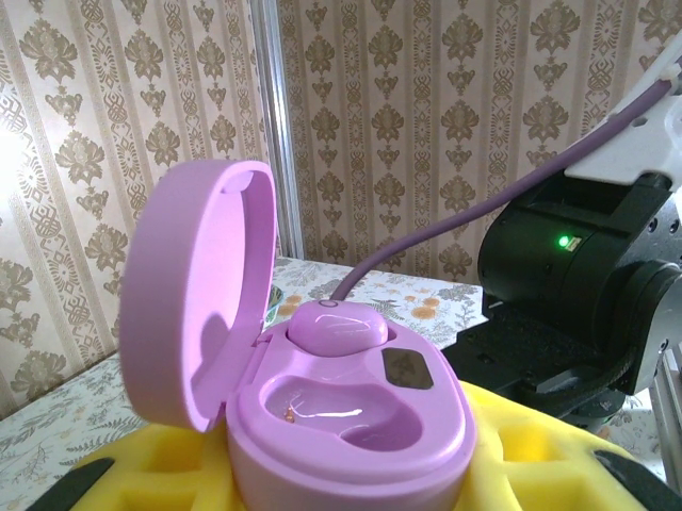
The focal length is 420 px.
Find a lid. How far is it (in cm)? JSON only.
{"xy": [185, 357], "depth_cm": 5.2}
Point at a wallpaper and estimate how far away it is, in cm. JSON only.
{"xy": [122, 89], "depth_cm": 62.2}
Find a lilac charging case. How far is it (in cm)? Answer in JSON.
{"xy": [370, 428], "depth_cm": 6.5}
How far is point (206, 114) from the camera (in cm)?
76.6
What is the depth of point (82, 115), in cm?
57.6
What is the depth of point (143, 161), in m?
0.67
